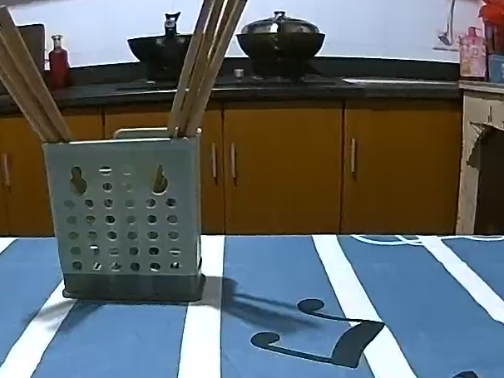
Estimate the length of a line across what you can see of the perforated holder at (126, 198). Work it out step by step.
Physical size ≈ 13.1 cm
Opposite edges: (53, 218), (200, 214)
Apparent size = √((200 - 53)² + (218 - 214)²) = 147 px
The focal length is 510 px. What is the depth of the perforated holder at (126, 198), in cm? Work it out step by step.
Depth = focal length · physical size / apparent size = 510 · 13.1 / 147 = 45.4 cm
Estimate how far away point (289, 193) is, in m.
1.654
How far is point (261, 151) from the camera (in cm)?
161.4
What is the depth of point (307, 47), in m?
1.727
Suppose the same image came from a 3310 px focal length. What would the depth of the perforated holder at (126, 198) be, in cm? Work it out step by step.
Depth = focal length · physical size / apparent size = 3310 · 13.1 / 147 = 295.0 cm
